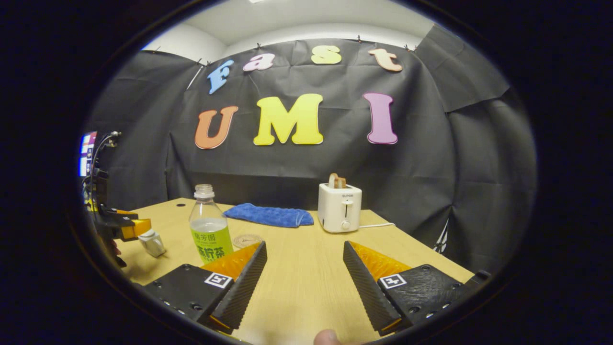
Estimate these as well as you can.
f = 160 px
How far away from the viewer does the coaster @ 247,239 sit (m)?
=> Close to 0.407 meters.
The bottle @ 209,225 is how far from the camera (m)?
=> The camera is 0.165 meters from the bottle @ 209,225.
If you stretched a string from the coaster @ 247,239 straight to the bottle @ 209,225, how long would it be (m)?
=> That's roughly 0.286 meters.
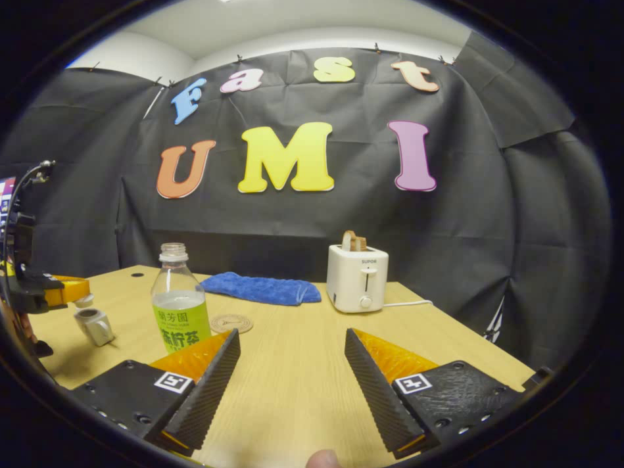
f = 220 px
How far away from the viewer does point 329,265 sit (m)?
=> Close to 0.622 meters.
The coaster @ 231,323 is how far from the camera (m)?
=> The camera is 0.392 meters from the coaster @ 231,323.
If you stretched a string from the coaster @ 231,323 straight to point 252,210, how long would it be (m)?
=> That's roughly 0.472 meters.
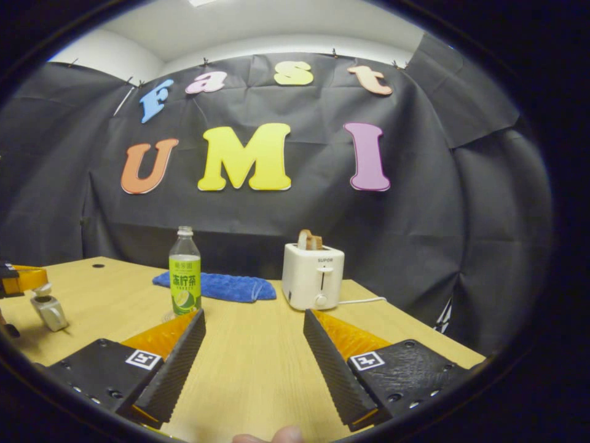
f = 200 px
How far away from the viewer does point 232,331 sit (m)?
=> Close to 0.312 meters.
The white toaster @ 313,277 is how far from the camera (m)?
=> The camera is 0.427 meters from the white toaster @ 313,277.
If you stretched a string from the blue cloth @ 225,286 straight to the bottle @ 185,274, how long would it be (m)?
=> That's roughly 0.253 meters.
